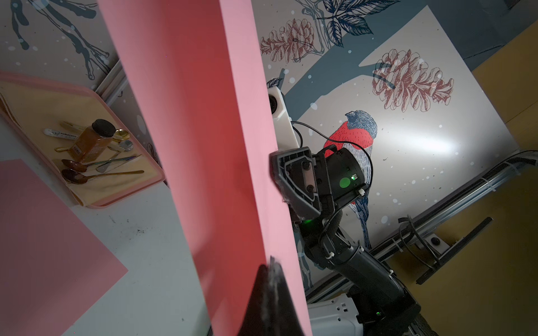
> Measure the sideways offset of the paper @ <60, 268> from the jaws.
35.5 cm left or so.
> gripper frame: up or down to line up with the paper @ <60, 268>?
It's down in the gripper's frame.
